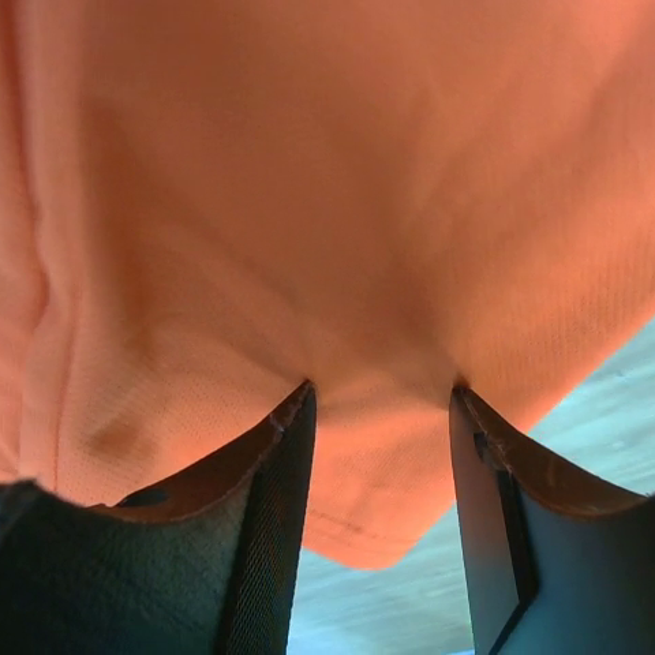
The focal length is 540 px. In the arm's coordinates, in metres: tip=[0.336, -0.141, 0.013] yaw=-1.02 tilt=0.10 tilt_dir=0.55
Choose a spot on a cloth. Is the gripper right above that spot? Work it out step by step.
Cloth: at (228, 201)
Spot straight below the gripper: (386, 386)
Offset right in the image ≈ -0.033 m
Offset up in the image ≈ 0.058 m
Image right, in the arm's axes = (cos(yaw), sin(yaw)) = (cos(-1.02), sin(-1.02)) = (0.523, -0.852)
Image up, in the arm's axes = (-sin(yaw), cos(yaw)) = (0.852, 0.523)
Move = offset right × image right + offset up × image up = -0.033 × (0.523, -0.852) + 0.058 × (0.852, 0.523) = (0.032, 0.058) m
Goal = tip + move = (0.336, -0.141) + (0.032, 0.058) = (0.368, -0.083) m
Length of the move = √(0.032² + 0.058²) = 0.066 m
Lined up (within 0.02 m)? 0.066 ≥ 0.02, so no
